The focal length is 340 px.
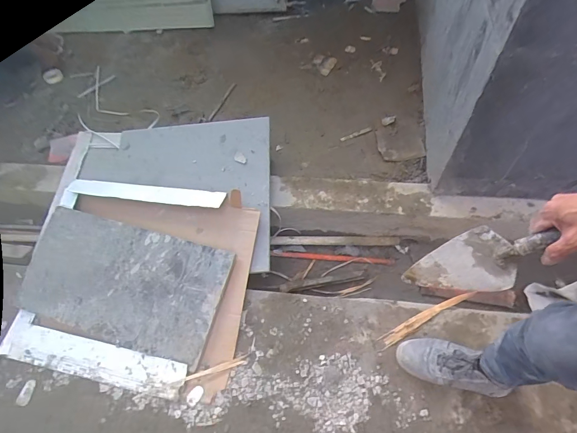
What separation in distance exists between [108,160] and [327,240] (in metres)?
0.942

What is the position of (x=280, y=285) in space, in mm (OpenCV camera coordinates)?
(-31, 264, 1293)

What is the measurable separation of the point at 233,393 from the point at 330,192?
0.725 meters

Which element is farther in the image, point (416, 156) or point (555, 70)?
point (416, 156)

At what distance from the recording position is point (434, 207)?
1.176 meters

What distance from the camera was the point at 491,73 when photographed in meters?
0.746

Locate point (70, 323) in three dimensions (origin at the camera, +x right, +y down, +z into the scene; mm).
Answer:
(-726, 356, 1126)

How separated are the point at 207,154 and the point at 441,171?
838mm

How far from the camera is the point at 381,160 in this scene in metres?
1.355

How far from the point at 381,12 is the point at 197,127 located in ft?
4.112

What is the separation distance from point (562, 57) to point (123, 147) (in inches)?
55.18

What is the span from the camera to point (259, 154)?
128.1 centimetres

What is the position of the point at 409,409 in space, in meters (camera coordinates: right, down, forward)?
(0.330, 0.524, 0.922)

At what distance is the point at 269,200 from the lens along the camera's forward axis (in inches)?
47.65

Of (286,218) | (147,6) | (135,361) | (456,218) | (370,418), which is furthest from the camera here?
(147,6)

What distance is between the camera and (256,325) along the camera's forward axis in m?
1.076

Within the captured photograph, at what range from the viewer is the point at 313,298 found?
1116 mm

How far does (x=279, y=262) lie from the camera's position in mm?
1352

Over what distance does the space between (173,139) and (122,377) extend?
2.770 feet

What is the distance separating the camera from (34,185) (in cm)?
150.8

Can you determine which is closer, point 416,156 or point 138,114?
point 416,156

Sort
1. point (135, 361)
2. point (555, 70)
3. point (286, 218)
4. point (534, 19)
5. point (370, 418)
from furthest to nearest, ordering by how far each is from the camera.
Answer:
point (286, 218) > point (135, 361) > point (370, 418) > point (555, 70) > point (534, 19)

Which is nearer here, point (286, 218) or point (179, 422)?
point (179, 422)
